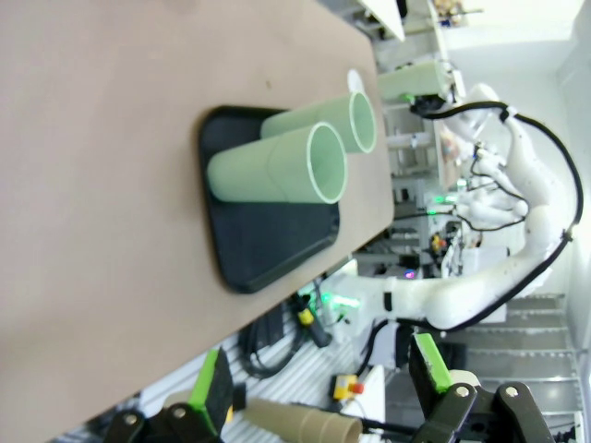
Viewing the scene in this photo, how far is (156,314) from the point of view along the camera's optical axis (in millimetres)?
348

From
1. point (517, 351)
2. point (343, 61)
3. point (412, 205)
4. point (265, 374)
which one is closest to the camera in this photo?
point (265, 374)

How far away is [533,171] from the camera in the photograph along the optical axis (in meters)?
0.72

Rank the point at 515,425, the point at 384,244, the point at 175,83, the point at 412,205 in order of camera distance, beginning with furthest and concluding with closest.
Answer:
the point at 384,244 → the point at 412,205 → the point at 175,83 → the point at 515,425

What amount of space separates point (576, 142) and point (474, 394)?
458.6 centimetres

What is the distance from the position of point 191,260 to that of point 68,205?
0.546ft

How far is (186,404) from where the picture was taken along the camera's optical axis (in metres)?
0.10

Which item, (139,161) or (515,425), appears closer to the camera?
(515,425)

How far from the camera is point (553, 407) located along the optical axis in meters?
2.53

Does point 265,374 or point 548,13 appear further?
point 548,13

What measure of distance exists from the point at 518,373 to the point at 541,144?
2.86 m

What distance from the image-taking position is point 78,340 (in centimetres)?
26.8

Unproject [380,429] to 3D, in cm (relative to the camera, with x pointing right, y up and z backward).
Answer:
(17.0, -40.4, -57.2)

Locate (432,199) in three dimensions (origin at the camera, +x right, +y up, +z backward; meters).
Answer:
(0.949, 0.189, -2.196)

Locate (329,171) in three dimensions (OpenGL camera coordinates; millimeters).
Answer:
(40, 66, -393)

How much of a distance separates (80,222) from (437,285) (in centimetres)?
79.5

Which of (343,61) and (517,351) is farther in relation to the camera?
(517,351)

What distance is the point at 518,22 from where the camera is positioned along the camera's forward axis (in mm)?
2590

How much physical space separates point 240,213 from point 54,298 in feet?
0.89

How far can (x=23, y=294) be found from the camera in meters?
0.23

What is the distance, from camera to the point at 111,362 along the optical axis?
0.30m

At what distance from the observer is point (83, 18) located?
25.6 centimetres

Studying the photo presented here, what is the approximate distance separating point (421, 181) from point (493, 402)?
2307mm
